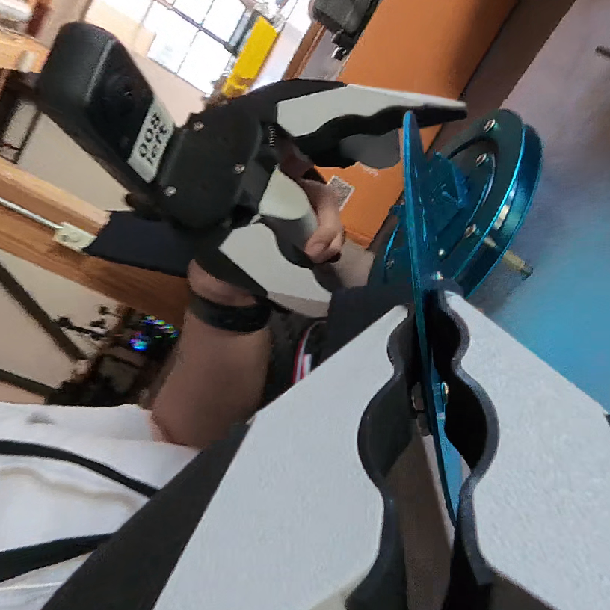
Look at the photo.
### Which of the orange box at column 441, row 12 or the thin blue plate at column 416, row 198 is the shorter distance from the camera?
the thin blue plate

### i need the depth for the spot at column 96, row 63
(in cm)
28.9 cm

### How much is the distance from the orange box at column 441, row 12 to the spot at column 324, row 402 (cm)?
42.7 cm

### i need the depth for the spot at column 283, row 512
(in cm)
8.0 cm

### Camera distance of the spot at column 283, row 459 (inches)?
3.5 in

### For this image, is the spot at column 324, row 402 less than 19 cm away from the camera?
yes

